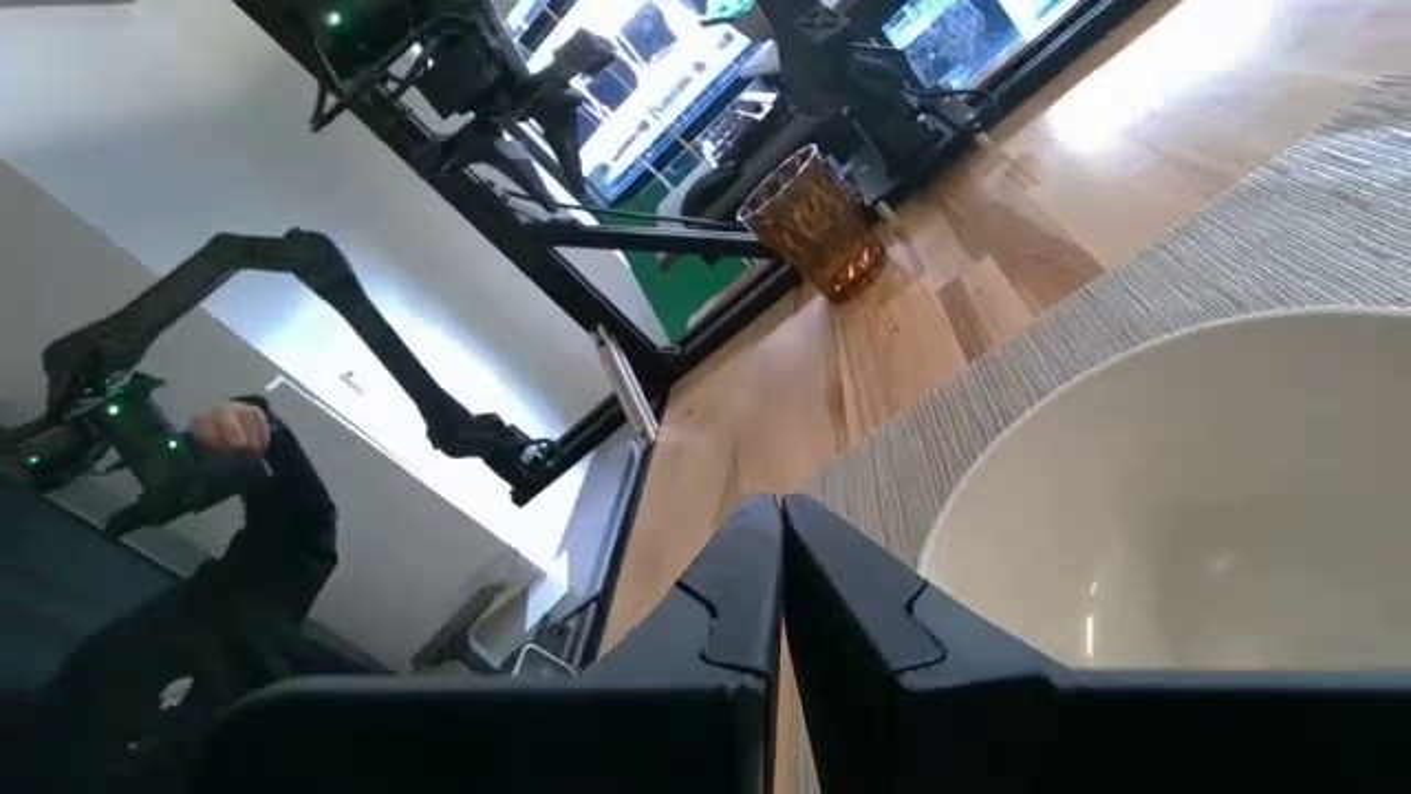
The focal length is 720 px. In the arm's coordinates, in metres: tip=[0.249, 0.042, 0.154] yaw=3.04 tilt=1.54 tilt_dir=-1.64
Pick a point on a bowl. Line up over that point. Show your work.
Bowl: pixel (1147, 530)
Where the gripper would land: below the image
Offset right in the image ≈ 0.042 m
Offset up in the image ≈ 0.097 m
Image right, in the arm's axes = (cos(yaw), sin(yaw)) = (cos(3.04), sin(3.04)) = (-0.995, 0.101)
Image up, in the arm's axes = (-sin(yaw), cos(yaw)) = (-0.101, -0.995)
Move = offset right × image right + offset up × image up = 0.042 × (-0.995, 0.101) + 0.097 × (-0.101, -0.995) = (-0.052, -0.092) m
New position = tip + move = (0.249, 0.042) + (-0.052, -0.092) = (0.197, -0.050) m
Length of the move = √((-0.052)² + (-0.092)²) = 0.106 m
Already lined up (within 0.02 m)? 0.106 ≥ 0.02, so no
